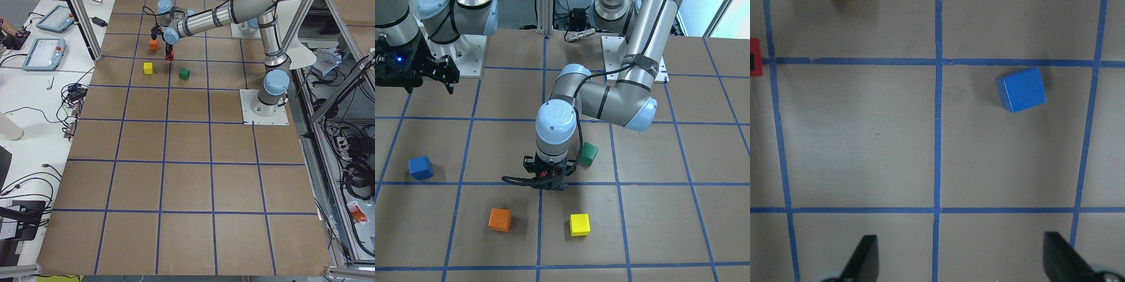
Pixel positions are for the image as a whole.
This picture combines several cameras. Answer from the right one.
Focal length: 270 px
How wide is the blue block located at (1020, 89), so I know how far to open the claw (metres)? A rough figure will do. It measures about 0.06 m.
